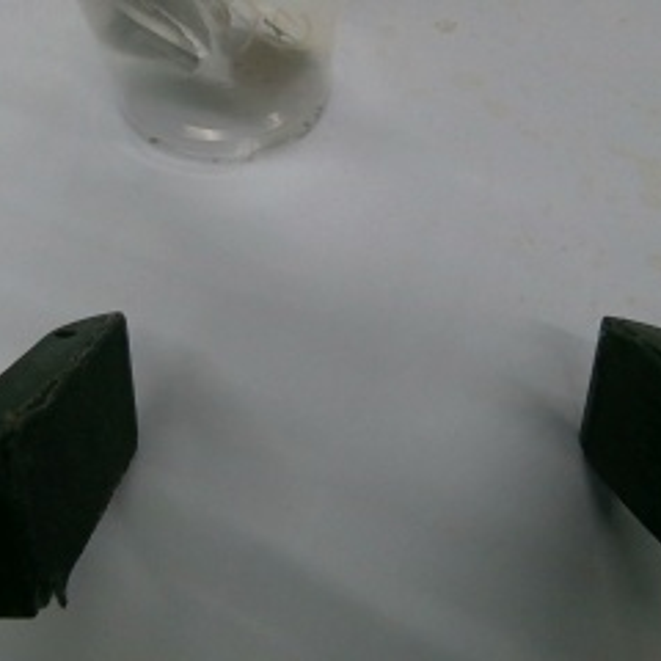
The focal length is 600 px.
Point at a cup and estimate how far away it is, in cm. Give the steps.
Position in the image: (227, 67)
Endpoints: (117, 81), (329, 81)
Span in the image = 329 - 117 = 212 px
Real span ≈ 5.0 cm
Depth = focal length * real span / span in the image = 600 * 5.0 / 212 = 14.2 cm
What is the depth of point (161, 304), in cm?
11.5
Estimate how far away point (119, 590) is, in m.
0.092
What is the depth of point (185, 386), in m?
0.107
